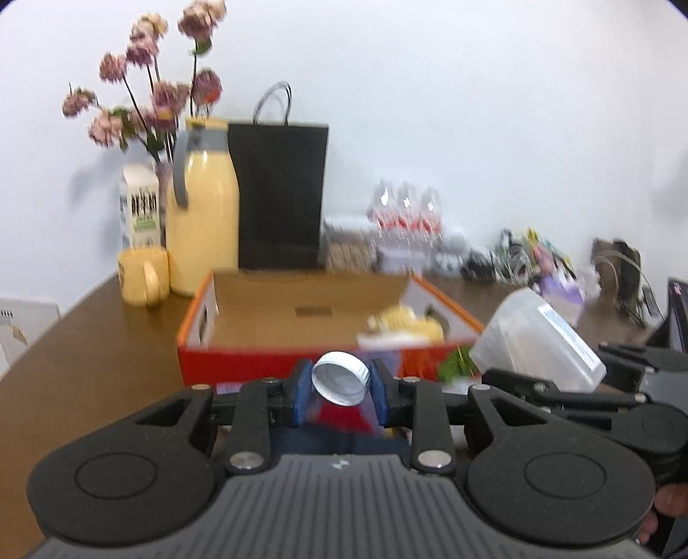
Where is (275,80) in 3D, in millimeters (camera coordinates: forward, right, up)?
(655, -162, 504)

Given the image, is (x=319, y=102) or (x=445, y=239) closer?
(x=319, y=102)

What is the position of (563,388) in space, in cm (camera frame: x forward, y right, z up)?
(15.1, 13.1, -6.0)

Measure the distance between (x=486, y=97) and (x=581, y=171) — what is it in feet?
1.594

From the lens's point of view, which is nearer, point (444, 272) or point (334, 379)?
point (334, 379)

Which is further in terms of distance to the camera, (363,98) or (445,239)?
(445,239)

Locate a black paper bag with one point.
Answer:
(280,194)

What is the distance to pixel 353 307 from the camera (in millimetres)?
539

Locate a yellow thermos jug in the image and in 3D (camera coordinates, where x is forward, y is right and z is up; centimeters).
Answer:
[207,215], at (50.9, -23.2, 12.3)

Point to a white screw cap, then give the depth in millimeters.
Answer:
(341, 379), 147 millimeters

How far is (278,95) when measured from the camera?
0.670m

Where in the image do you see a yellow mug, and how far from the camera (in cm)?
(144, 275), 44.0 cm

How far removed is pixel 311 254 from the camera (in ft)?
2.305

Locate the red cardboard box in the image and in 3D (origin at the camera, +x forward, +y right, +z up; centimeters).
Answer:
[267, 366], at (27.7, -6.7, -7.1)

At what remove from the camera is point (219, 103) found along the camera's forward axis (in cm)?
65.0

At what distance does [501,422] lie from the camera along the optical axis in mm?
71

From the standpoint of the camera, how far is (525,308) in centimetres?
18.1

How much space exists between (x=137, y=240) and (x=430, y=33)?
897 mm

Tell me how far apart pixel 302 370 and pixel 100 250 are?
0.887 metres

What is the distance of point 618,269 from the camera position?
93.9 cm

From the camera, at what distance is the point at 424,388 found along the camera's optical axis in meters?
0.098

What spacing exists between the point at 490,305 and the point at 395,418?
0.635 meters

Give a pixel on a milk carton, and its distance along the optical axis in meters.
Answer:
(140, 211), 0.545 meters
